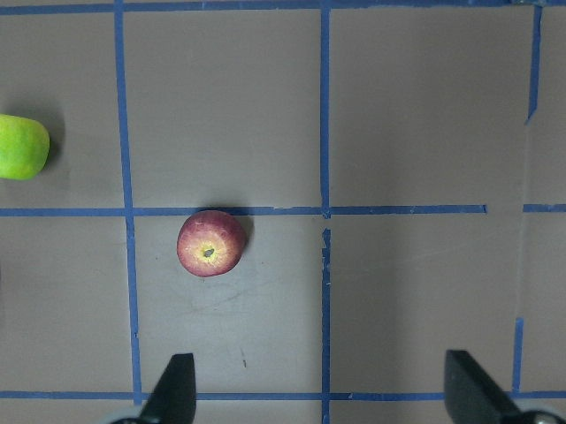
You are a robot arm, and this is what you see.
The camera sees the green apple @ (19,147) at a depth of 44 centimetres.
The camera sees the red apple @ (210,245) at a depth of 44 centimetres.
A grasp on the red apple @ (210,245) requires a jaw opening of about 8 centimetres.
